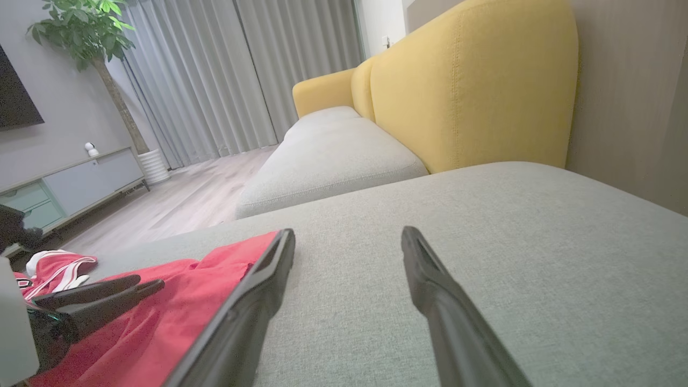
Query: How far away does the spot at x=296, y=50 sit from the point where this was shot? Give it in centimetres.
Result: 338.3 cm or so.
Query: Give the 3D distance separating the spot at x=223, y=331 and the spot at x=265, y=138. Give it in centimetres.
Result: Approximately 408.2 cm.
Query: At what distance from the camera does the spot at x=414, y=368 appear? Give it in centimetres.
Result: Somewhere near 19.2 cm.
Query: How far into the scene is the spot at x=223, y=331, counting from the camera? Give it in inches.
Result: Maybe 2.6 in.
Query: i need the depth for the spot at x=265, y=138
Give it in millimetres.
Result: Depth: 3827 mm.
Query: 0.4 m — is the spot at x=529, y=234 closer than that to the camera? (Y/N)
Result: Y.
